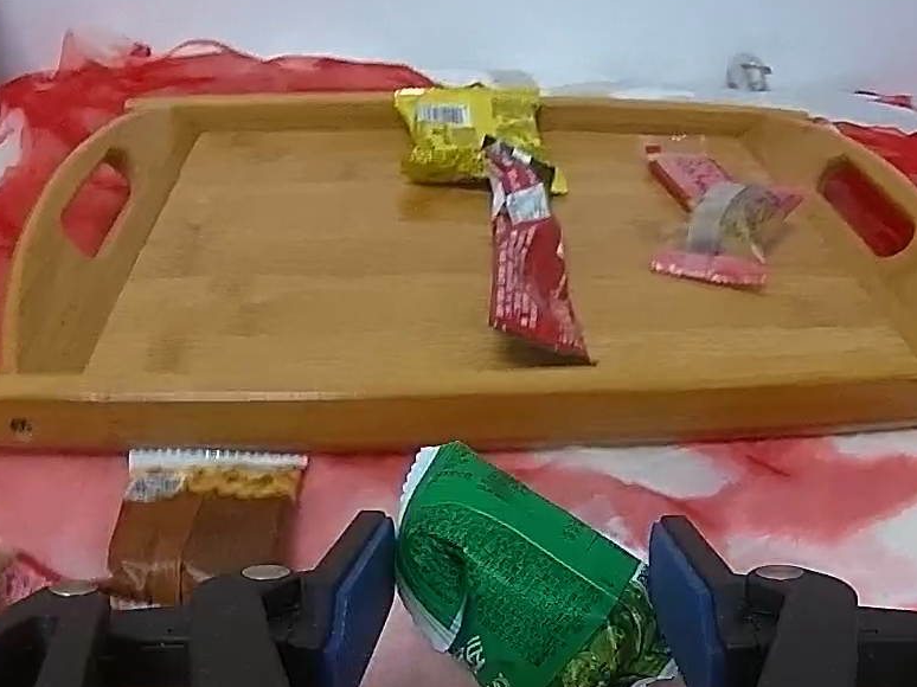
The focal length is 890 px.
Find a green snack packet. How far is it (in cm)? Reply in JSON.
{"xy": [505, 579], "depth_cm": 13.6}
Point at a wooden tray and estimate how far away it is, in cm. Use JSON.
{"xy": [274, 291], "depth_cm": 31.9}
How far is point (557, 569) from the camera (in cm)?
13.6
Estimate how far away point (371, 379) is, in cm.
25.0
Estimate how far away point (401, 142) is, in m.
0.441
